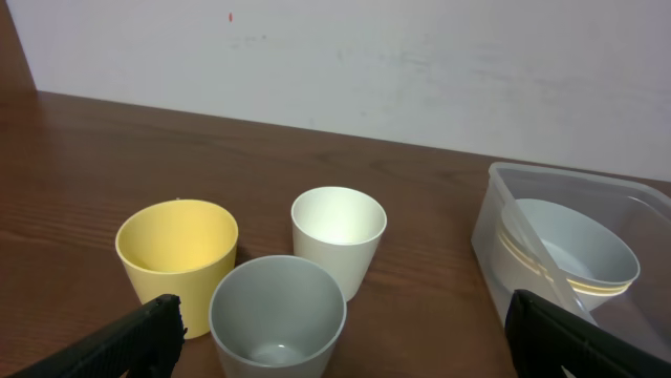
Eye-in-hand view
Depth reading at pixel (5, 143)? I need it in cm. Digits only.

44.8

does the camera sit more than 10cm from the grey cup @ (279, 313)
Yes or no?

yes

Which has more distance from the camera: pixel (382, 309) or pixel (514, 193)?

pixel (514, 193)

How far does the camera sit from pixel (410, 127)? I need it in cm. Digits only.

59.9

